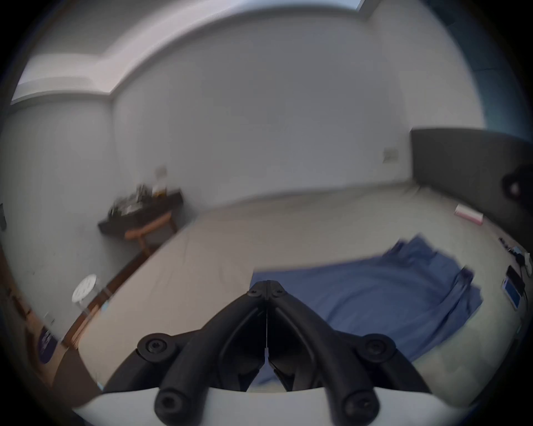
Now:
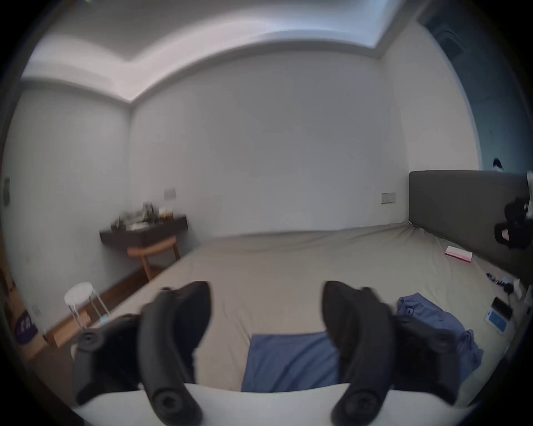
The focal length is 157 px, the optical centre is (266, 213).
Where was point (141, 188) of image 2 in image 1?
[133, 171]
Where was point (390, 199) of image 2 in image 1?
[392, 156]
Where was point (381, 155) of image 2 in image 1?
[379, 110]
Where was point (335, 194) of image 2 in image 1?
[334, 150]
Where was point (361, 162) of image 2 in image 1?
[359, 116]
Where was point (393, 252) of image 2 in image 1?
[401, 209]
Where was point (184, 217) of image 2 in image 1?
[178, 192]
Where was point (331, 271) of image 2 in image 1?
[336, 229]
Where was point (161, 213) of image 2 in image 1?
[154, 192]
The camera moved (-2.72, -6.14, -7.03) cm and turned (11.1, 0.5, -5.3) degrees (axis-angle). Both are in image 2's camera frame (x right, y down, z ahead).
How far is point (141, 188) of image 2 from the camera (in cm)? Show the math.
In image 1: (133, 171)
Lens distortion: too large to triangulate
Estimated depth ≈ 154.8 cm
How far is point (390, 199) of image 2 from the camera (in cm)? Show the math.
In image 1: (392, 156)
Lens distortion: too large to triangulate
Estimated depth ≈ 119.3 cm
